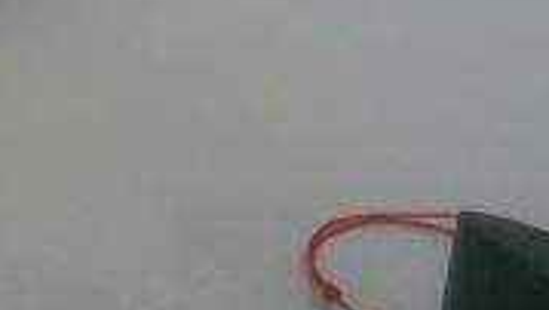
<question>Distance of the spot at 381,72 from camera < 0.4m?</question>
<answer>Yep</answer>
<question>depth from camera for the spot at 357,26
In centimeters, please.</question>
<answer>The spot at 357,26 sits about 27.4cm away.</answer>
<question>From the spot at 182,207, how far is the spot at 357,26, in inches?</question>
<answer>They're about 4.6in apart.</answer>
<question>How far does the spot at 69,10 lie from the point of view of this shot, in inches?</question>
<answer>That's 10.1in.</answer>
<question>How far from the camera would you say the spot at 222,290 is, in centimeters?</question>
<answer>Its depth is about 17.9cm.</answer>
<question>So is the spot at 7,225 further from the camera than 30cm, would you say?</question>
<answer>Nope</answer>
